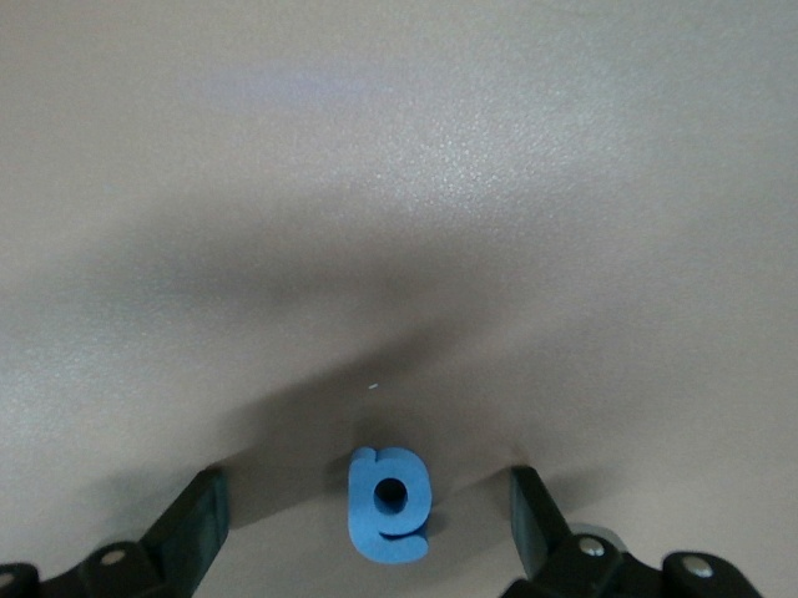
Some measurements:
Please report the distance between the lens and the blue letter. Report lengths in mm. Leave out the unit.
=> 142
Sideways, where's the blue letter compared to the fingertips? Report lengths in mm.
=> right 7
